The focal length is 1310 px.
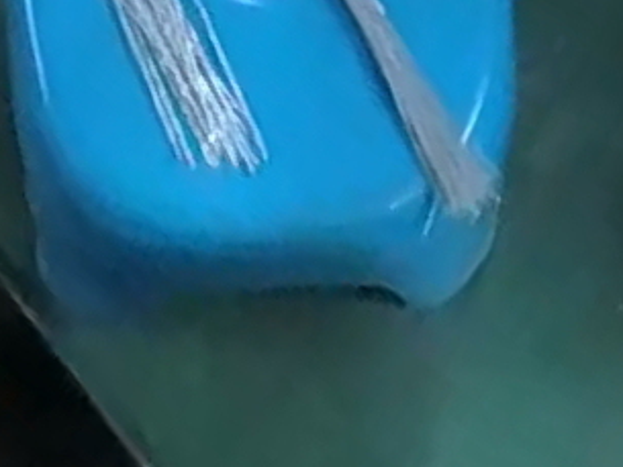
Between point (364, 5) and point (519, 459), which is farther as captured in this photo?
point (519, 459)

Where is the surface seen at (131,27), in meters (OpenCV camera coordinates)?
(-0.071, -0.081, 0.507)

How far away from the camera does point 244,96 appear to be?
0.508 metres

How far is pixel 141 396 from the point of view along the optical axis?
0.666 metres

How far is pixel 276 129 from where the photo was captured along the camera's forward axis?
0.511m

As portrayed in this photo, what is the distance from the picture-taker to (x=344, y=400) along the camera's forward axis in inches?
26.78

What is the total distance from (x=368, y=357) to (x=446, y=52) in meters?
0.214

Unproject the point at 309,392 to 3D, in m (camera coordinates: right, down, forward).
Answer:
(-0.001, 0.081, 0.679)

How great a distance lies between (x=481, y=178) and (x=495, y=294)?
18.8 cm

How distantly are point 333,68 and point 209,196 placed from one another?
0.071 metres

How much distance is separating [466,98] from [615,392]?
0.238 m

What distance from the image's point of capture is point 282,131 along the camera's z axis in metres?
0.512

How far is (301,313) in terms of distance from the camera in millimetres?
676

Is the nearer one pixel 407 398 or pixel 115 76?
pixel 115 76

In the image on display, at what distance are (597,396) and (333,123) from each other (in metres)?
0.257

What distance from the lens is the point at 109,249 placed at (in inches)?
21.85

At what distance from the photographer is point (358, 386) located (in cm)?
68.1

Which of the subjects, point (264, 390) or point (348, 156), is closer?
point (348, 156)

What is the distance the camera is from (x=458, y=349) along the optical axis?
0.685 metres

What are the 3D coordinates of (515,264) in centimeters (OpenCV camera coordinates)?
(10.6, 1.6, 69.4)

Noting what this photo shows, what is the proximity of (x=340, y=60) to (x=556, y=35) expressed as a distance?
23.4 centimetres
